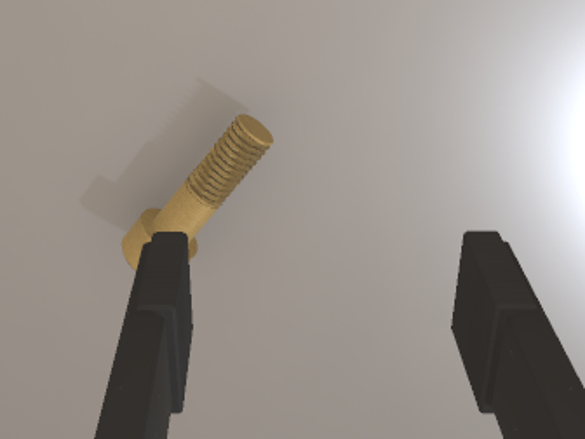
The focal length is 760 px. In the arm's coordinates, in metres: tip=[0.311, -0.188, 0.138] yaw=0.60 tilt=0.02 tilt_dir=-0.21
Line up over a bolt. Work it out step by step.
Bolt: at (202, 187)
Spot straight below the gripper: (286, 22)
Error right in the image ≈ -0.029 m
Error up in the image ≈ -0.053 m
Image right, in the arm's axes = (cos(yaw), sin(yaw)) = (cos(0.60), sin(0.60)) = (0.825, 0.565)
Image up, in the arm's axes = (-sin(yaw), cos(yaw)) = (-0.565, 0.825)
Move = error right × image right + error up × image up = -0.029 × (0.825, 0.565) + (-0.053) × (-0.565, 0.825) = (0.006, -0.060) m
Target = tip + move = (0.311, -0.188) + (0.006, -0.060) = (0.317, -0.248) m
Length of the move = √(0.006² + (-0.060)²) = 0.060 m
Lined up before moving (within 0.02 m)? 0.060 ≥ 0.02, so no
